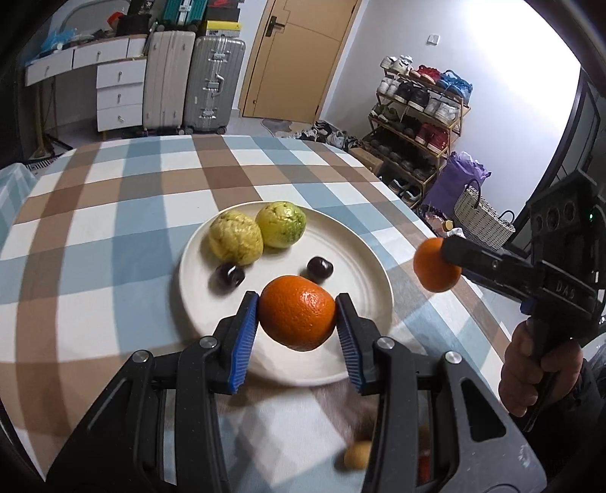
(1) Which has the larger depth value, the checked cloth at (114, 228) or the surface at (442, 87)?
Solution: The surface at (442, 87).
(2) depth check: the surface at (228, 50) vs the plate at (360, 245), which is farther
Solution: The surface at (228, 50).
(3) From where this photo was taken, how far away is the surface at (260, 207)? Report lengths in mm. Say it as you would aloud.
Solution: Two hundred sixty-one millimetres.
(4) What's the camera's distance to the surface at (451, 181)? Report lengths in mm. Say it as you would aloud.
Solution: One thousand one hundred fifty-nine millimetres.
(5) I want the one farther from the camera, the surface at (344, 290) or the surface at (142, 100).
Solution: The surface at (142, 100).
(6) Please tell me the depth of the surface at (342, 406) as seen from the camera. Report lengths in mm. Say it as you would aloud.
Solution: One hundred forty-seven millimetres.
